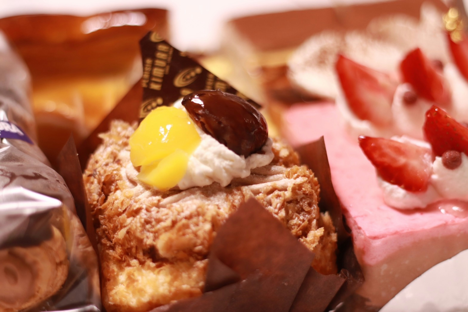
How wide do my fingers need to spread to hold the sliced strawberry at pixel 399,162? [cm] Best guess: 1.5 cm.
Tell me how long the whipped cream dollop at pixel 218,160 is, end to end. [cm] Roughly 4.2 cm.
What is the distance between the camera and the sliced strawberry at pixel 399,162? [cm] 20.4 cm, roughly.
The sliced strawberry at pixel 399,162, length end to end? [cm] Roughly 2.6 cm at its longest.
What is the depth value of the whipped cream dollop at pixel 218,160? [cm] Maybe 18.4 cm.
